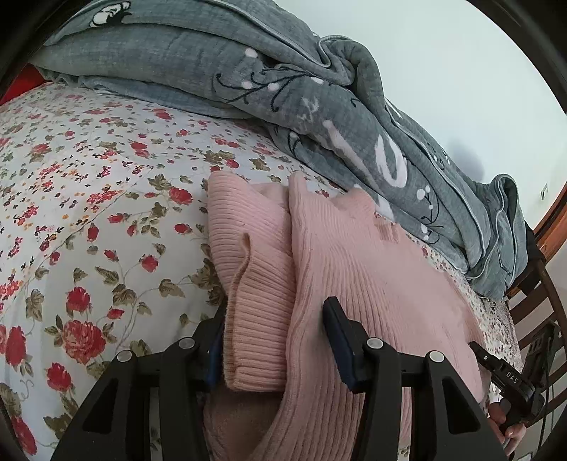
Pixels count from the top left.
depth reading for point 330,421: 2.7 in
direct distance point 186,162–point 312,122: 7.1 in
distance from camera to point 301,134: 11.7 in
